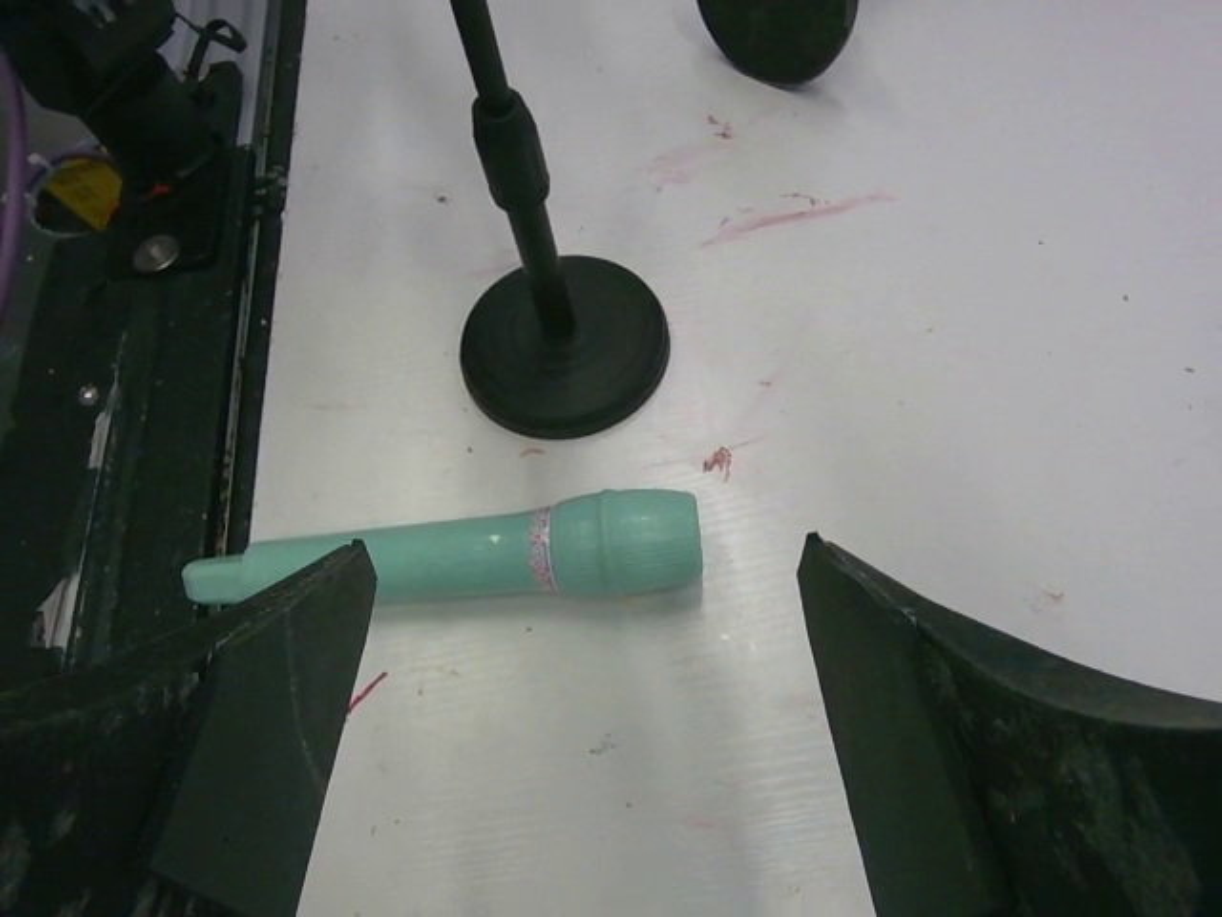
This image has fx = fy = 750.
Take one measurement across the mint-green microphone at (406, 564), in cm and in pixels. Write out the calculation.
Physical size ≈ 23.0 cm
Opposite edges: (186, 586), (699, 535)
Apparent size = sqrt((699 - 186)^2 + (586 - 535)^2) = 516 px
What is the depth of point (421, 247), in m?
0.446
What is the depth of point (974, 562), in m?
0.322
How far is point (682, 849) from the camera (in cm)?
28.4
